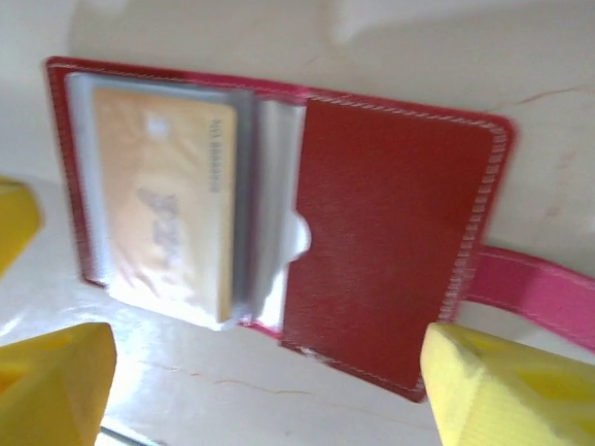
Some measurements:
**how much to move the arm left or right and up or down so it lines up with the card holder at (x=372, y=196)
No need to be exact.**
Right: 3 centimeters; up: 2 centimeters.

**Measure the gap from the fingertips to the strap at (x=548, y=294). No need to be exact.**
9 centimeters.

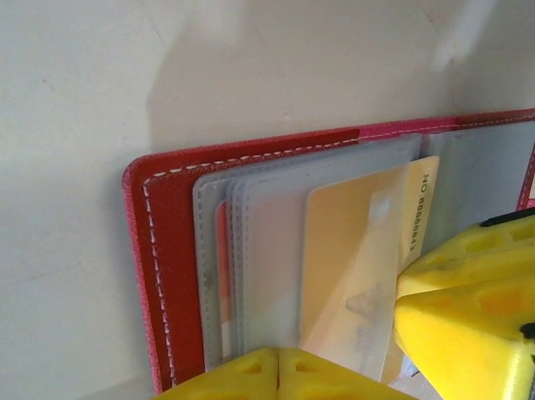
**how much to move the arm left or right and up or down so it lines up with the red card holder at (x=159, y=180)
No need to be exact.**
Left: 2 centimeters; up: 5 centimeters.

